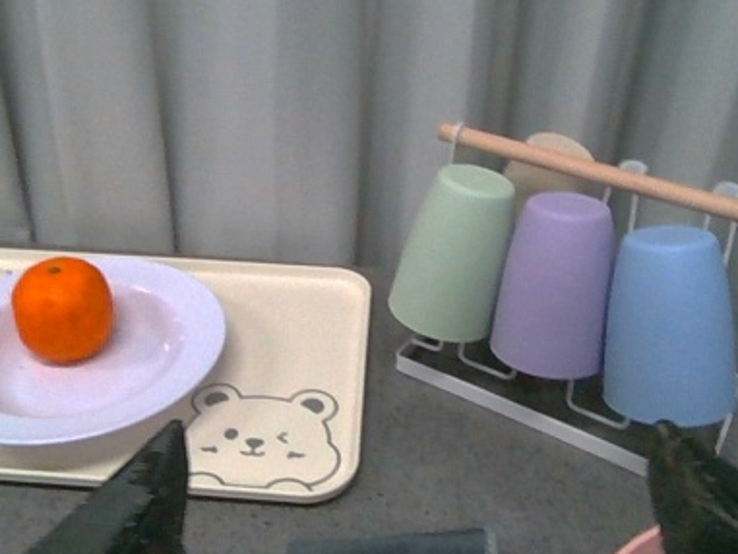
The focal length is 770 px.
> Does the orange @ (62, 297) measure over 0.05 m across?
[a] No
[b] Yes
[b]
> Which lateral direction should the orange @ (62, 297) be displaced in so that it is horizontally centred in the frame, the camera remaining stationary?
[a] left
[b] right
[b]
